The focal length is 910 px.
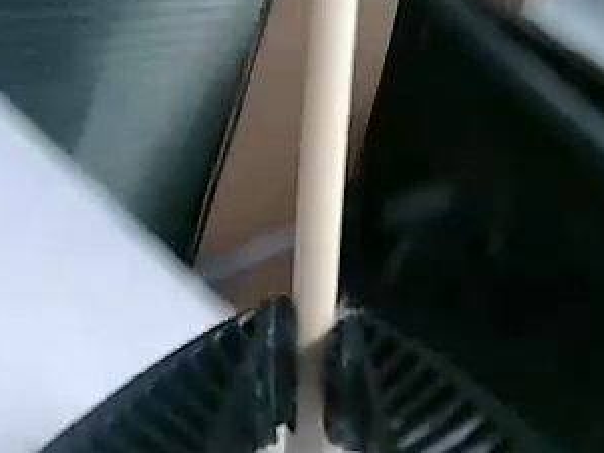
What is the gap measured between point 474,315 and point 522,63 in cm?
22.3

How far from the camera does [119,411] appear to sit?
10.5 cm

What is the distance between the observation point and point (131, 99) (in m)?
1.132

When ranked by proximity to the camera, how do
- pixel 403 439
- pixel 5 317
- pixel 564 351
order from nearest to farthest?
pixel 403 439, pixel 5 317, pixel 564 351

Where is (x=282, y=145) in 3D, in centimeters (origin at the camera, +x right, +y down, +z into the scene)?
(-2.5, -10.4, 116.2)

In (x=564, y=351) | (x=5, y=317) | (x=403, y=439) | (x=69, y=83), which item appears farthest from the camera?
(x=69, y=83)

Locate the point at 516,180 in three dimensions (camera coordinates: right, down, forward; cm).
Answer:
(14.6, -3.1, 60.8)

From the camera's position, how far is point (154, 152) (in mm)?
1223

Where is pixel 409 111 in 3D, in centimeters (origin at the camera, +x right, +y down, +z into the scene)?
(8.2, -8.8, 68.8)

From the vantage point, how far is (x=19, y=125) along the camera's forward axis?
0.608 meters

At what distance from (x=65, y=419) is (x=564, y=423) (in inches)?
14.81

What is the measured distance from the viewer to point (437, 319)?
73.4 cm

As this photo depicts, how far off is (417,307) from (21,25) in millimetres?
505

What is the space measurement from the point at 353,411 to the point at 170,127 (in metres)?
1.126

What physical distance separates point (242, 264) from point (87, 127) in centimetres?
26.0

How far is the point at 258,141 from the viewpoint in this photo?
113.7 cm

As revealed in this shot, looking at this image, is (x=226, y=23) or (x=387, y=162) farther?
(x=226, y=23)

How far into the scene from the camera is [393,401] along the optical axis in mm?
110

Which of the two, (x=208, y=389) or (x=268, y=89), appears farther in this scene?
(x=268, y=89)

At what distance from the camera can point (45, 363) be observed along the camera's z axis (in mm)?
463

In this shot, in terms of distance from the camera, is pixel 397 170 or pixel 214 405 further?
pixel 397 170

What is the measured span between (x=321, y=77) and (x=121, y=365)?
381mm

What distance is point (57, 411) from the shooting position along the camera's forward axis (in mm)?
444
